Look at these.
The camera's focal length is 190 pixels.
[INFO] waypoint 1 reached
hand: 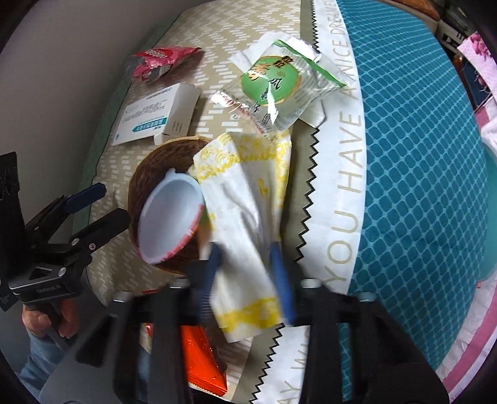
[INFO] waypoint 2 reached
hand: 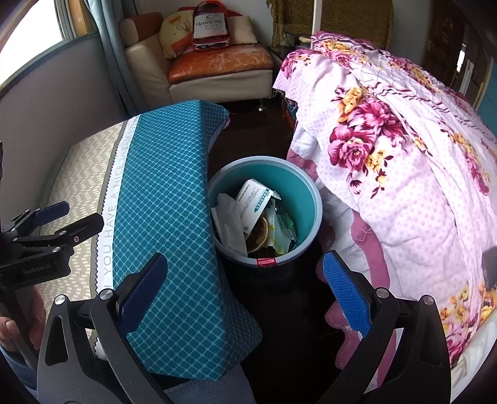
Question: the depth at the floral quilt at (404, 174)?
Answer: Depth: 229mm.

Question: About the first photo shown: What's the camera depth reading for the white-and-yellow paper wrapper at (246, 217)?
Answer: About 113mm.

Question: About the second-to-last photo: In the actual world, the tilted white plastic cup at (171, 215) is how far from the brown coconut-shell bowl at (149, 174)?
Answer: Approximately 39mm.

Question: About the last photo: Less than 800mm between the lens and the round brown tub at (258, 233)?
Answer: yes

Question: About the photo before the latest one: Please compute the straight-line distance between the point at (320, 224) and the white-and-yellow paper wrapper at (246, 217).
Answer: About 56mm.

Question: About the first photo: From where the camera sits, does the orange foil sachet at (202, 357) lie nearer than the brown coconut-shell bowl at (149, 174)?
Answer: yes

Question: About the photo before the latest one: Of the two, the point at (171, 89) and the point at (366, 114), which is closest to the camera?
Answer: The nearer one is the point at (366, 114).

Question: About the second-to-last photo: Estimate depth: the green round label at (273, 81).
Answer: 122mm, roughly.

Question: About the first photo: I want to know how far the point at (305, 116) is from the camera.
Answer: About 142mm.

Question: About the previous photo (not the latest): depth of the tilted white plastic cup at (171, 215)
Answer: Its depth is about 133mm.

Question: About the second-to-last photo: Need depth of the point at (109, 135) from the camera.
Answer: Maybe 235mm.

